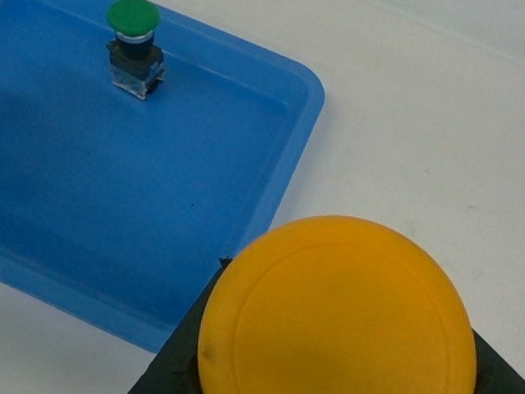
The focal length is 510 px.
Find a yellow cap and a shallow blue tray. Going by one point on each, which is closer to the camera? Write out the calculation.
Yellow cap: pixel (338, 347), depth: about 6.5 cm
Shallow blue tray: pixel (101, 201), depth: about 35.6 cm
Depths: 6.5 < 35.6
Closer: yellow cap
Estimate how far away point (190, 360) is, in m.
0.072
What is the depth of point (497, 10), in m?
0.526
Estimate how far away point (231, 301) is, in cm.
6.7
